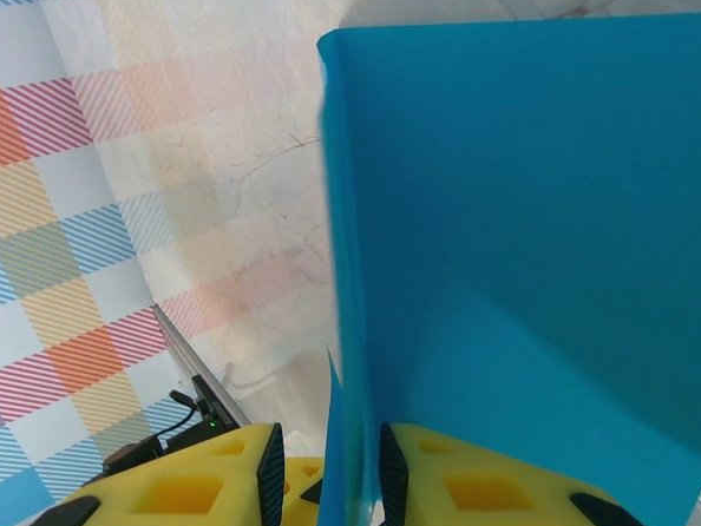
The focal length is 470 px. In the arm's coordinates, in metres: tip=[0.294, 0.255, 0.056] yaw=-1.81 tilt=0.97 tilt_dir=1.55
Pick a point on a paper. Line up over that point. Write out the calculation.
Paper: at (518, 223)
Where the gripper would land: (485, 347)
Gap right in the picture ≈ 0.001 m
Gap up in the picture ≈ 0.037 m
Picture right, in the arm's axes = (cos(yaw), sin(yaw)) = (cos(-1.81), sin(-1.81)) = (-0.237, -0.972)
Picture up, in the arm's axes = (-sin(yaw), cos(yaw)) = (0.972, -0.237)
Move = gap right × picture right + gap up × picture up = 0.001 × (-0.237, -0.972) + 0.037 × (0.972, -0.237) = (0.036, -0.010) m
Goal = tip + move = (0.294, 0.255) + (0.036, -0.010) = (0.330, 0.245) m
Length of the move = √(0.036² + (-0.010)²) = 0.037 m
Already lined up (within 0.02 m)? 0.037 ≥ 0.02, so no
